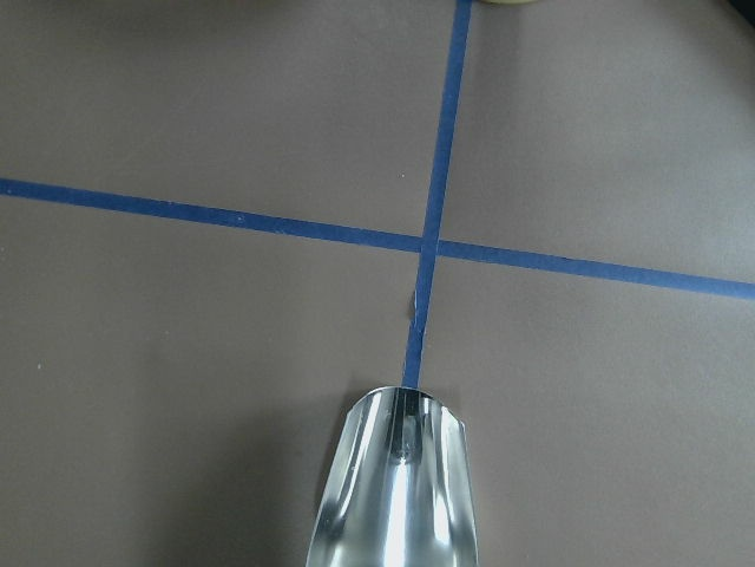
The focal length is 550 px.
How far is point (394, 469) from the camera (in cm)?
32.2
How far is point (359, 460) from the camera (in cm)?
32.1
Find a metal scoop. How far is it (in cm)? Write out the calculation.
Location: (396, 496)
Edges: (328, 477), (468, 477)
Apparent size = 468 - 328 = 140 px
True size ≈ 8.5 cm
Depth = focal length × true size / apparent size = 550 × 8.5 / 140 = 33.4 cm
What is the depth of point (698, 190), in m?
0.350
